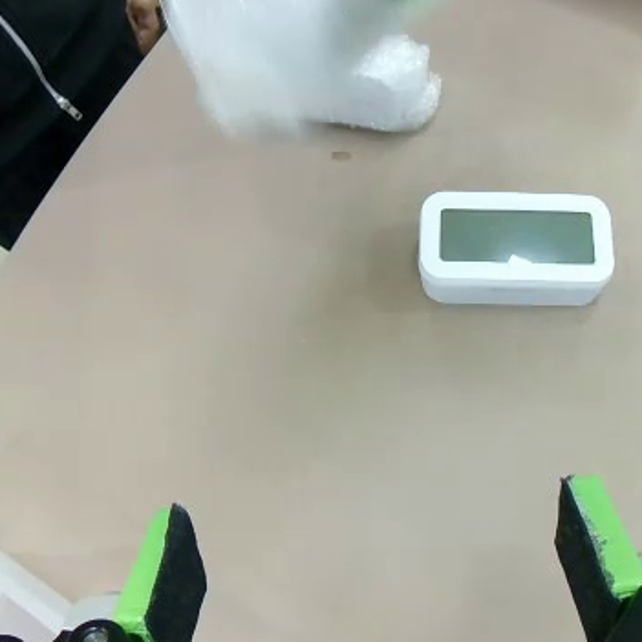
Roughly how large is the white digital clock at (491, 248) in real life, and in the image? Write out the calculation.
True size ≈ 13.6 cm
Edges: (419, 248), (611, 248)
Size in the image = 611 - 419 = 192 px
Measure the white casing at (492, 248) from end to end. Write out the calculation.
True size ≈ 13.6 cm
Edges: (419, 248), (611, 248)
Size in the image = 611 - 419 = 192 px
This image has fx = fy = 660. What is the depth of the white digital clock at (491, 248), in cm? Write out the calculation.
Depth = focal length × true size / size in the image = 660 × 13.6 / 192 = 46.8 cm
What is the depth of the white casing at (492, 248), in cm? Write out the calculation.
Depth = focal length × true size / size in the image = 660 × 13.6 / 192 = 46.8 cm
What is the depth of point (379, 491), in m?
0.447
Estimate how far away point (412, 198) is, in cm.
51.7
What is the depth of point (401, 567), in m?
0.428
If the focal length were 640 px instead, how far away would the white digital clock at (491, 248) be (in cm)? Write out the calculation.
Depth = focal length × true size / size in the image = 640 × 13.6 / 192 = 45.3 cm
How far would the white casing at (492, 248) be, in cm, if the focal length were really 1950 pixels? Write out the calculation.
Depth = focal length × true size / size in the image = 1950 × 13.6 / 192 = 138.1 cm
